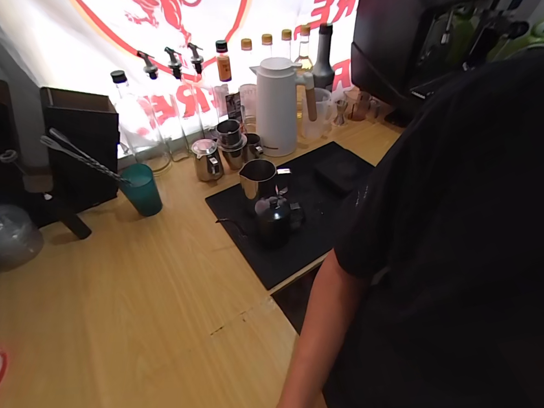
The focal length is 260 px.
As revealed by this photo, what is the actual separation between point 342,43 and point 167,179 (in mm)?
729

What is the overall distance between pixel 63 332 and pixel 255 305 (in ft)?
1.176

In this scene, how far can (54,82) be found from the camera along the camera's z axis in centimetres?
59.3

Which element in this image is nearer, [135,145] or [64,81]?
[64,81]

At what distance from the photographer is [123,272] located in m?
0.559

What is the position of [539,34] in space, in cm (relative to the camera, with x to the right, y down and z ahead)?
(82.2, -52.2, 80.7)

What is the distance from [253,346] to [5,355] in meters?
0.418

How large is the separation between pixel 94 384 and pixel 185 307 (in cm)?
17.3

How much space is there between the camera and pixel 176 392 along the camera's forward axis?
0.419m

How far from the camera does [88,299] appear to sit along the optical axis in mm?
531

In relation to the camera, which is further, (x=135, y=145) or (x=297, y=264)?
(x=135, y=145)

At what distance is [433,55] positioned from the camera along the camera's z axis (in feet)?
3.003

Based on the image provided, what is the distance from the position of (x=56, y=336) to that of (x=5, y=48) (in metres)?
0.538

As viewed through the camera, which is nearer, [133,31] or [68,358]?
[68,358]

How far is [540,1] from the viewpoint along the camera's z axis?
92.0 cm

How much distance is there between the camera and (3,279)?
544 mm

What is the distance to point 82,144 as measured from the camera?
1.968 feet

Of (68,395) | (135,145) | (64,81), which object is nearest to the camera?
(68,395)

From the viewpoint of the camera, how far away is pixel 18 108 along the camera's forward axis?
0.560 m

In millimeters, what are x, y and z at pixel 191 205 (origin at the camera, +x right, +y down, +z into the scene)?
(-208, 4, 677)

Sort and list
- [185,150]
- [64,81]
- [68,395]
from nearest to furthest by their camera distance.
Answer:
[68,395] → [64,81] → [185,150]

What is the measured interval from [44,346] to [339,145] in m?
0.827

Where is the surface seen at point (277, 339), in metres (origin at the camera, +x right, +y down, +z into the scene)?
(0.011, 0.242, 0.469)
